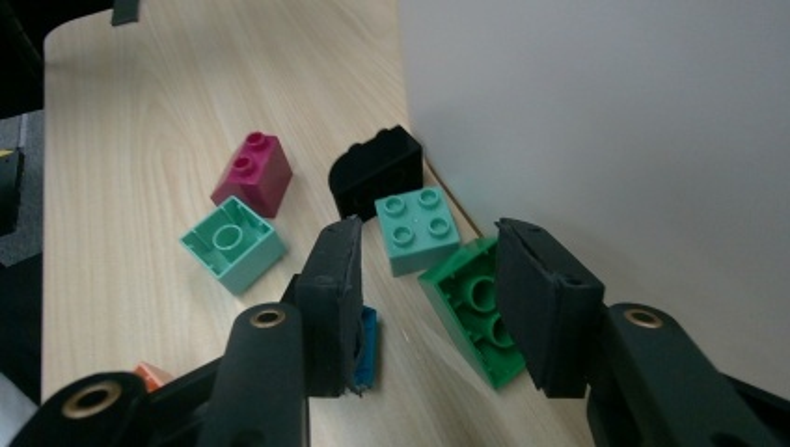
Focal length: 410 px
A gripper closing on the black brick at (379, 168) needs an opening of about 1.1 inches.
Of the mint brick at (416, 228) and the green brick at (470, 310), the one in front from the camera's view is the green brick.
From one end to the other, the black brick at (379, 168) is roughly 1.8 inches.
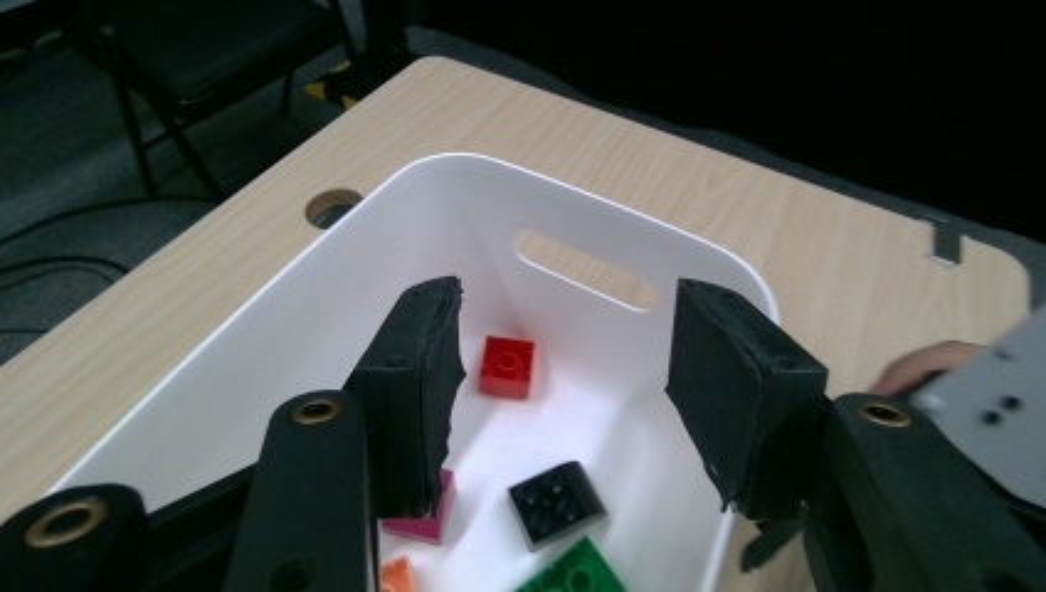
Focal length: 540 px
A gripper closing on the red brick at (506, 366) needs an opening of about 1.3 inches.
Of the red brick at (506, 366) and the black brick at (556, 504), the one in front from the camera's view is the black brick.
